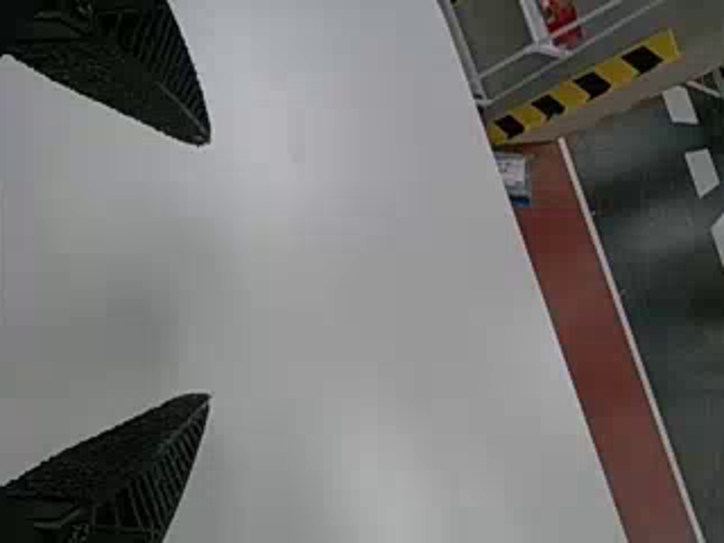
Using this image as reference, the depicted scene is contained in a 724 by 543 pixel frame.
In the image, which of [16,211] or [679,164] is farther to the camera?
[679,164]

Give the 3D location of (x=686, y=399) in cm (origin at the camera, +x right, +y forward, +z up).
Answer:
(230.7, 327.1, -91.2)

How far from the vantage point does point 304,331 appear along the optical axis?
0.934ft

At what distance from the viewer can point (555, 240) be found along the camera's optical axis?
245.1 centimetres

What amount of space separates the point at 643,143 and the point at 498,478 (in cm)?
471.5

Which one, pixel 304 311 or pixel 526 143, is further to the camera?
pixel 526 143

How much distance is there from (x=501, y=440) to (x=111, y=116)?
0.337 meters

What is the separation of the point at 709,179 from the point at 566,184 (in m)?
5.091

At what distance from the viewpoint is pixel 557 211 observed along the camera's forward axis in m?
2.559

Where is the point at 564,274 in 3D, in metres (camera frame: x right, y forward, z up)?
(1.033, 2.414, -0.018)

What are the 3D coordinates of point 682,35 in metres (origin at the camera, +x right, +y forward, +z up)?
(1.126, 1.613, 0.834)

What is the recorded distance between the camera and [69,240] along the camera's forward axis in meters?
0.217

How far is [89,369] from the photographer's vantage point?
0.210m

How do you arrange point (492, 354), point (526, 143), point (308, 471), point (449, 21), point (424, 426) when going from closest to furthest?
point (308, 471) < point (424, 426) < point (492, 354) < point (449, 21) < point (526, 143)

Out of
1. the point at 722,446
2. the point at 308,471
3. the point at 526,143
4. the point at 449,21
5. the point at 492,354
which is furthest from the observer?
the point at 722,446

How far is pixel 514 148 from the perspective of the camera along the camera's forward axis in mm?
2419

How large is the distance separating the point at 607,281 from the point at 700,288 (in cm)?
234.5

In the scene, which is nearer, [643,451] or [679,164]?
[643,451]

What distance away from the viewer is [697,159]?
6014 millimetres

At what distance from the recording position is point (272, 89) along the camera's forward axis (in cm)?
31.2

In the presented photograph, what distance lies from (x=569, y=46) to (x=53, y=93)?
1.926 meters

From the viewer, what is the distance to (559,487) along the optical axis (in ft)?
1.365

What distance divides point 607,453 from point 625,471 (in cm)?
20.9
